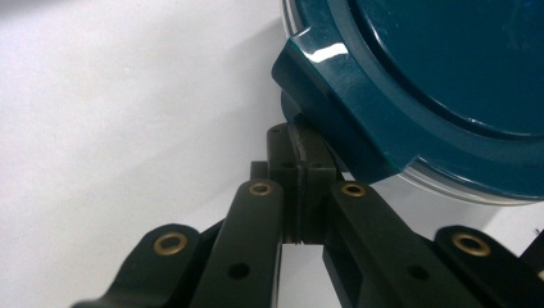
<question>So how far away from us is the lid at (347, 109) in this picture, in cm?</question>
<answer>approximately 8.5 cm</answer>
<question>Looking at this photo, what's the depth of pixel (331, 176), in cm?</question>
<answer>approximately 8.2 cm</answer>
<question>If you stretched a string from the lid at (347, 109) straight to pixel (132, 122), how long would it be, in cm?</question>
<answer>approximately 10.1 cm</answer>
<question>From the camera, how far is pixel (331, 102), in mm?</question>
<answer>approximately 88 mm</answer>
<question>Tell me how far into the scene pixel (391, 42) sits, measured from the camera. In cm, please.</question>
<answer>approximately 8.9 cm</answer>
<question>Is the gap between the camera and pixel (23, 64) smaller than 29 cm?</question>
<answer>yes</answer>
